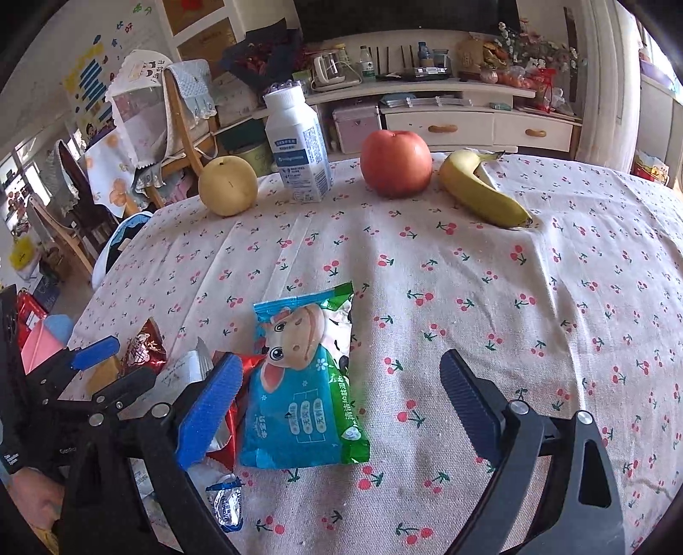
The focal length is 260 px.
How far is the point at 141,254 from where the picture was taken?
0.331m

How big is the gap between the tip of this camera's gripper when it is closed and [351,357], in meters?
0.032

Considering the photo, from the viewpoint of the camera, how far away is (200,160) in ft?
3.792

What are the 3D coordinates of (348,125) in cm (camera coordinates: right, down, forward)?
(2.4, -73.6, 107.4)

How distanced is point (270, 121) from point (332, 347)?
0.233 metres

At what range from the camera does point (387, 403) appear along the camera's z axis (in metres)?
0.135

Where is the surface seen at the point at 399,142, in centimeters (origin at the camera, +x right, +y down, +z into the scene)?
(5.5, -13.7, 22.6)

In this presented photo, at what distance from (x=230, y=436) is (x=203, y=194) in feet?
0.951

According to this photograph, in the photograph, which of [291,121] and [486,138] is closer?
[291,121]

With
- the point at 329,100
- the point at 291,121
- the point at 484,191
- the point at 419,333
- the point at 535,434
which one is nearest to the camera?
the point at 535,434

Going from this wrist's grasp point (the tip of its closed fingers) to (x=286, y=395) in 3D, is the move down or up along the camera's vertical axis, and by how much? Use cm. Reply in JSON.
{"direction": "down", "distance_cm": 2.4}

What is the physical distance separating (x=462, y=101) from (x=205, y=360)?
54.76 inches

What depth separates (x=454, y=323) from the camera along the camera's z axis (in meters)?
0.159

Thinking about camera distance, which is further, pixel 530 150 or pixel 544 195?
pixel 530 150

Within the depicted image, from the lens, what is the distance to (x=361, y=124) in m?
1.065

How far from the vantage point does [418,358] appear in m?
0.150

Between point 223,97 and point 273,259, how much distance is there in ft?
4.899

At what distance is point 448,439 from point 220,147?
1.692 metres

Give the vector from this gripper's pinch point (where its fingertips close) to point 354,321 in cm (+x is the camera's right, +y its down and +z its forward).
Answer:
(0.6, -1.0, 4.8)

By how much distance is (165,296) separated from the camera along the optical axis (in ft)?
0.800

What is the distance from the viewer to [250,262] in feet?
0.803

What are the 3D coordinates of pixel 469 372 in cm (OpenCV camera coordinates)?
(4.8, 3.4, 8.8)

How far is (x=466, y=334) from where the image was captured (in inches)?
5.98

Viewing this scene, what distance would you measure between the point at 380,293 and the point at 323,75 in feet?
4.039

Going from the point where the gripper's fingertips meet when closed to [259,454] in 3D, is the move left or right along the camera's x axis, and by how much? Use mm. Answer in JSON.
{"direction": "left", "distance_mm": 48}

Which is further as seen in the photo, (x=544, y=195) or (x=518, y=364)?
(x=544, y=195)

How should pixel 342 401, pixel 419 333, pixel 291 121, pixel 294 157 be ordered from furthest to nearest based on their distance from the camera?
pixel 294 157 → pixel 291 121 → pixel 419 333 → pixel 342 401
